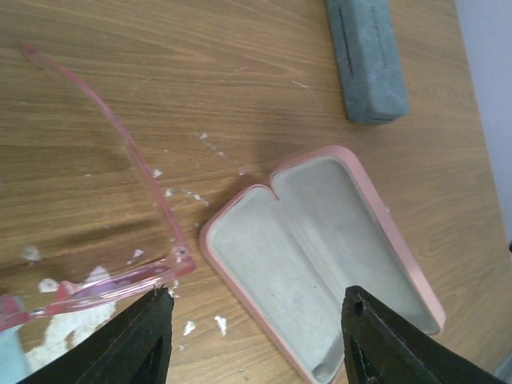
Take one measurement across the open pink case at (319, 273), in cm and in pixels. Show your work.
Physical size ≈ 11.8 cm
Edge pixels: (252, 314), (396, 227)
Size in pixels = sqrt((396 - 252)^2 + (314 - 227)^2) = 168 px
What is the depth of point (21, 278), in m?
0.157
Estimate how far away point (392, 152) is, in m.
0.366
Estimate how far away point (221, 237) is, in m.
0.222
